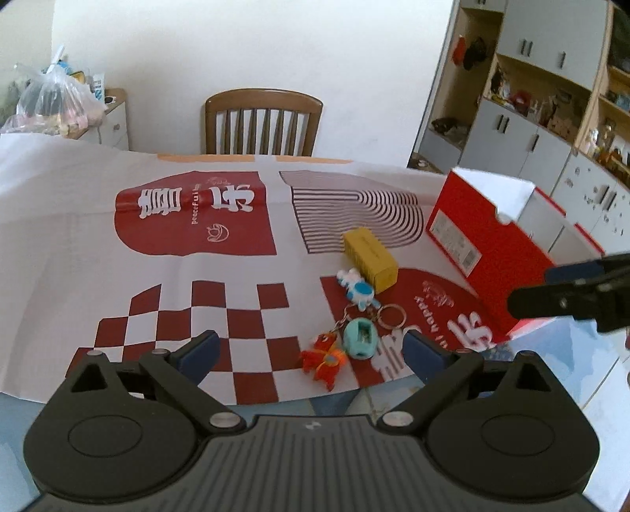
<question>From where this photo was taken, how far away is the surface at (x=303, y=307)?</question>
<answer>~28.6cm</answer>
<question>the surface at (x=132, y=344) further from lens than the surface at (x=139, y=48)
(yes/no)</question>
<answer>no</answer>
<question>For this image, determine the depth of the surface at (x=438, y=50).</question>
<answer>~98.8cm</answer>
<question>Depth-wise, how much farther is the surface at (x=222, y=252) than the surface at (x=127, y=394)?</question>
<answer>~25.9cm</answer>
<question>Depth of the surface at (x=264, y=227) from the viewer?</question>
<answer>~36.7cm</answer>
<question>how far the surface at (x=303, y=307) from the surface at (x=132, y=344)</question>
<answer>~16.5cm</answer>
